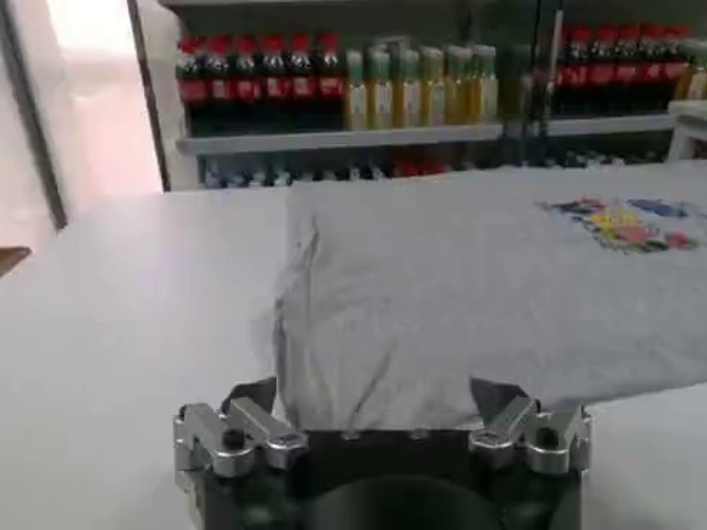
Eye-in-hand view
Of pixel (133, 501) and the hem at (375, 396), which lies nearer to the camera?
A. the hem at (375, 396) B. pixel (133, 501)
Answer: B
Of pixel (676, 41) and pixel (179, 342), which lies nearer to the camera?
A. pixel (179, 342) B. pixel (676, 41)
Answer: A
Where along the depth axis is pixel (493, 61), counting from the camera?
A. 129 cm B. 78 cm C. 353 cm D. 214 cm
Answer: A
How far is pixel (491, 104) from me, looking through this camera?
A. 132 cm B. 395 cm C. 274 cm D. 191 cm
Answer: A
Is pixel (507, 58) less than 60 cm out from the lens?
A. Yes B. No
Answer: B
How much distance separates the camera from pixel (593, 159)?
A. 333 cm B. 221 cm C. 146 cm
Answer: C
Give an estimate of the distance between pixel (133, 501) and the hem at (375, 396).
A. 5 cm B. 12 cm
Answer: B
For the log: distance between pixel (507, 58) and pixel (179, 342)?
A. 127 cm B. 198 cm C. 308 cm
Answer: A
